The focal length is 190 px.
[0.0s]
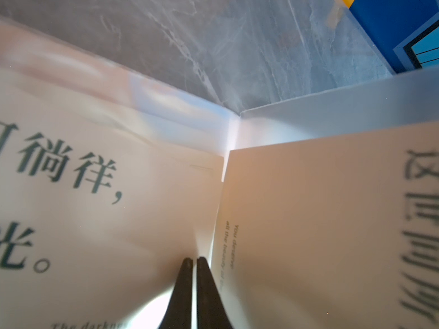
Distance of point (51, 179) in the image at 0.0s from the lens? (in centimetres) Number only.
6.4
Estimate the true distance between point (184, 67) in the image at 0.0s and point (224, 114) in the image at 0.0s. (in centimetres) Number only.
4.0
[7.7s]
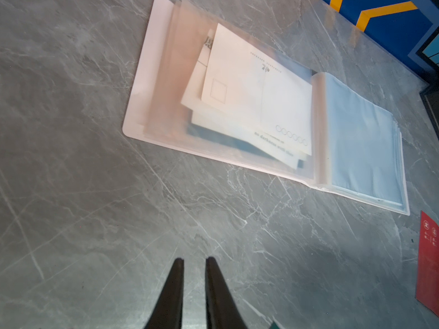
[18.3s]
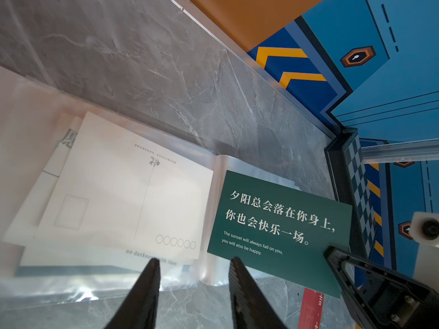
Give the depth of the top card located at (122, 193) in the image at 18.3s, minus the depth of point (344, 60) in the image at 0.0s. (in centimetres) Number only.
-9.3
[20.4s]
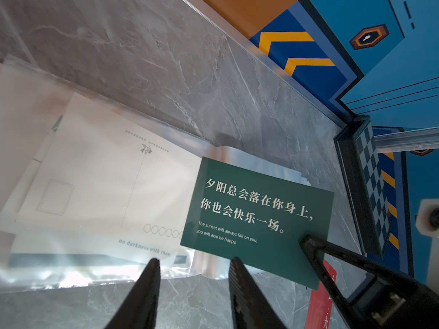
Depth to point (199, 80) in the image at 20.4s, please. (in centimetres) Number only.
23.9
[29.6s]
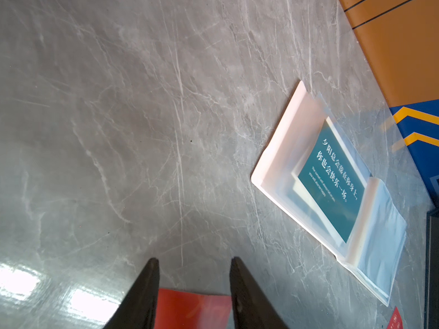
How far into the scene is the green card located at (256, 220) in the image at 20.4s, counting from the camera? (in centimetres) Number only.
20.8
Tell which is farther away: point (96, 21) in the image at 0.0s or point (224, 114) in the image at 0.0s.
point (224, 114) in the image at 0.0s
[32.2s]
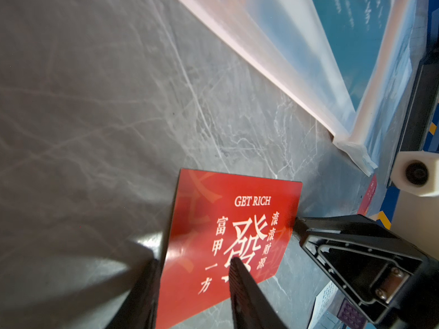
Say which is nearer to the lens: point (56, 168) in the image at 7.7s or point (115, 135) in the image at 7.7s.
point (56, 168) in the image at 7.7s
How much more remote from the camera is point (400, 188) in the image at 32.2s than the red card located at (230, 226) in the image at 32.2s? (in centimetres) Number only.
6.4
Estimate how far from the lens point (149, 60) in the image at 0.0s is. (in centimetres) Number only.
9.9
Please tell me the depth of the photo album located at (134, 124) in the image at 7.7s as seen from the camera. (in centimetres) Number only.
15.4
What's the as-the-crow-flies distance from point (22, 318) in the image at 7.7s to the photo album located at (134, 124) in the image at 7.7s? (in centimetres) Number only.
14.2
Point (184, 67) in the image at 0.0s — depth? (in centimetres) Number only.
11.2
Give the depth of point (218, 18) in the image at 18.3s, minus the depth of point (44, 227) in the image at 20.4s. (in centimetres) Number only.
18.2
